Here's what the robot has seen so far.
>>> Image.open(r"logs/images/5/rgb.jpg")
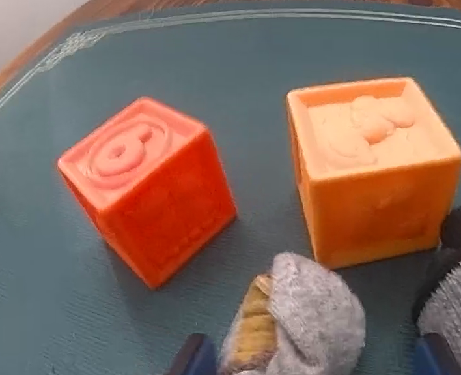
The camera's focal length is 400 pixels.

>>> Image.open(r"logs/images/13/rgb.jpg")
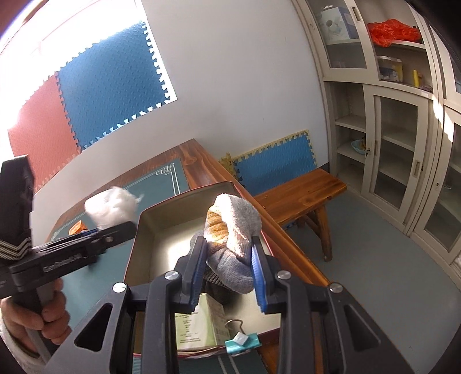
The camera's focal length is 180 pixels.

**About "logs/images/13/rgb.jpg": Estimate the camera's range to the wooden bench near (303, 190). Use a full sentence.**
The depth of the wooden bench near (303, 190) is 77.6 cm.

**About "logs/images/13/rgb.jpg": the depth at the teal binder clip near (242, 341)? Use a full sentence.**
Relative to the camera, the teal binder clip near (242, 341) sits at a depth of 9.6 cm.

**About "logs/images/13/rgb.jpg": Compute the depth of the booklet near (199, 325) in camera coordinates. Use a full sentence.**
The camera is separated from the booklet near (199, 325) by 12.0 cm.

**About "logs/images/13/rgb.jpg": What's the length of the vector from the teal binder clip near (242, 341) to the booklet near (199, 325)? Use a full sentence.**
The direct distance between the teal binder clip near (242, 341) and the booklet near (199, 325) works out to 4.2 cm.

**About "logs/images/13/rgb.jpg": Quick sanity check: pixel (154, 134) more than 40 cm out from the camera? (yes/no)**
Yes

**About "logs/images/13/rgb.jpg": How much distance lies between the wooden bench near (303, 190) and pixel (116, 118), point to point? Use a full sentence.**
The direct distance between the wooden bench near (303, 190) and pixel (116, 118) works out to 99.4 cm.

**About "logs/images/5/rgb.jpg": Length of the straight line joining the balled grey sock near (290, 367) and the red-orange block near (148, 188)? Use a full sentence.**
The 3D distance between the balled grey sock near (290, 367) and the red-orange block near (148, 188) comes to 8.2 cm.

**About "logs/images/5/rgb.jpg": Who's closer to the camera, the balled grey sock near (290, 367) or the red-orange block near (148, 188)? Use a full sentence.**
Comparing the balled grey sock near (290, 367) with the red-orange block near (148, 188), the nearer to the camera is the balled grey sock.

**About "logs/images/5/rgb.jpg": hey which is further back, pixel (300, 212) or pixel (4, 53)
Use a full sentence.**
Ranking pixel (300, 212) and pixel (4, 53) by depth, the farther comes out as pixel (4, 53).

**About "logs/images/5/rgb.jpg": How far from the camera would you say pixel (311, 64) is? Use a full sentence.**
Relative to the camera, pixel (311, 64) sits at a depth of 28.4 cm.

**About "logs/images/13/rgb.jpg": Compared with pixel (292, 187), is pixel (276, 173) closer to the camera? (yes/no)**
No

